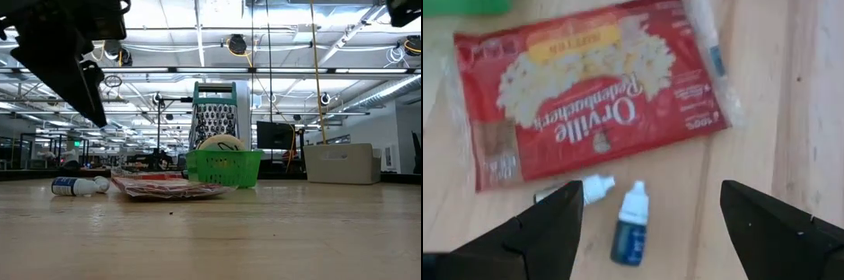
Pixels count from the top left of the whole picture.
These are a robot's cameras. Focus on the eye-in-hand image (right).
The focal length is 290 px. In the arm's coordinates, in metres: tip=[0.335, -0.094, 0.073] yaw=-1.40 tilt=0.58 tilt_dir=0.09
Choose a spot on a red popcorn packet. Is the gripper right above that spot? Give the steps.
Red popcorn packet: at (596, 83)
Going straight down, the gripper lands at: (636, 196)
Error right in the picture ≈ -0.025 m
Error up in the picture ≈ 0.072 m
Picture right, in the arm's axes = (cos(yaw), sin(yaw)) = (cos(-1.40), sin(-1.40)) = (0.170, -0.985)
Picture up, in the arm's axes = (-sin(yaw), cos(yaw)) = (0.985, 0.170)
Move = error right × picture right + error up × picture up = -0.025 × (0.170, -0.985) + 0.072 × (0.985, 0.170) = (0.067, 0.037) m
New position = tip + move = (0.335, -0.094) + (0.067, 0.037) = (0.402, -0.057) m
Distance to move = √(0.067² + 0.037²) = 0.077 m
Lined up (within 0.02 m)? 0.077 ≥ 0.02, so no
